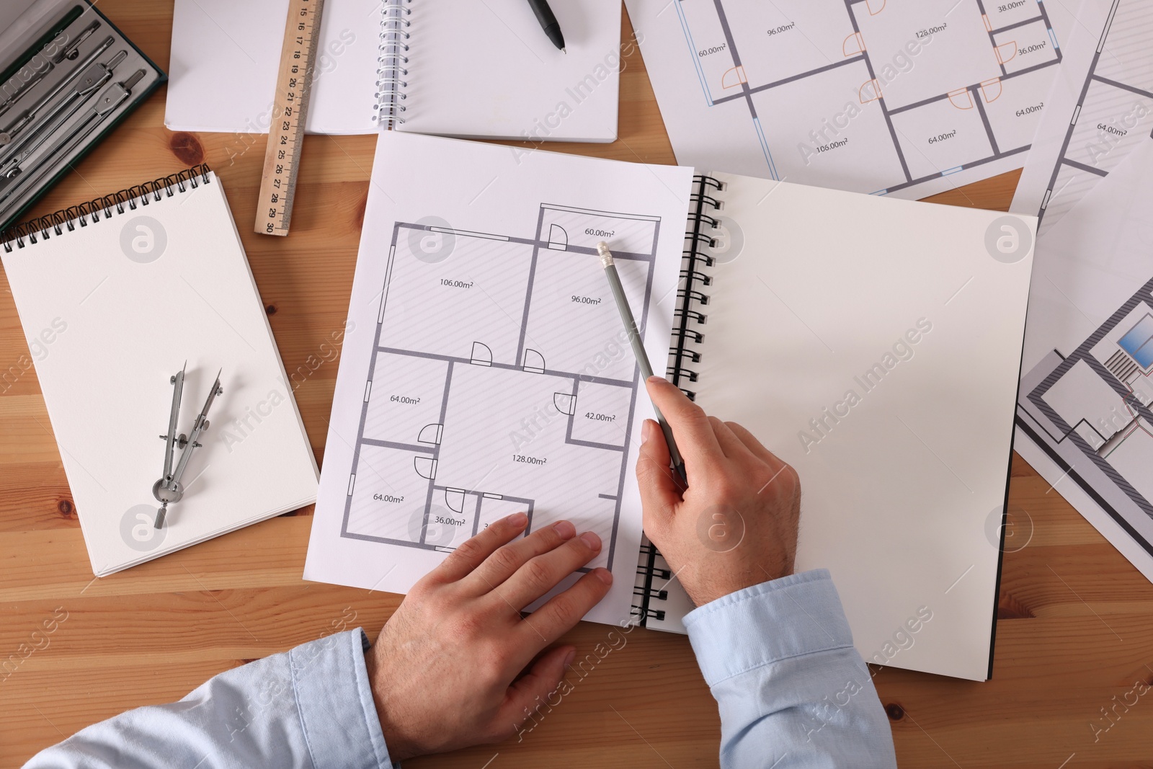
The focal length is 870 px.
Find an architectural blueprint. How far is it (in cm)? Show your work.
Pixel: (495, 357)
Opposite edges: (405, 592), (564, 156)
Size in the image = √((564 - 405)² + (592 - 156)²) = 464 px
True size ≈ 30.8 cm
Depth = focal length × true size / size in the image = 870 × 30.8 / 464 = 57.8 cm
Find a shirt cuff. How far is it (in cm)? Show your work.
Pixel: (767, 625)
Opposite edges: (693, 646), (839, 605)
Size in the image = √((839 - 693)² + (646 - 605)²) = 152 px
True size ≈ 9.1 cm
Depth = focal length × true size / size in the image = 870 × 9.1 / 152 = 52.1 cm
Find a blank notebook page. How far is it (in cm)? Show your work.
Pixel: (897, 413)
Opposite edges: (814, 188), (960, 676)
Size in the image = √((960 - 814)² + (676 - 188)²) = 509 px
True size ≈ 33.8 cm
Depth = focal length × true size / size in the image = 870 × 33.8 / 509 = 57.8 cm
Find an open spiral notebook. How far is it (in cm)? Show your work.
Pixel: (731, 328)
Opposite edges: (351, 334), (1008, 420)
Size in the image = √((1008 - 351)² + (420 - 334)²) = 663 px
True size ≈ 44.1 cm
Depth = focal length × true size / size in the image = 870 × 44.1 / 663 = 57.9 cm
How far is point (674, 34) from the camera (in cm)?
61.2
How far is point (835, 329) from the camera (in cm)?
57.8
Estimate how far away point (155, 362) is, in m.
0.572
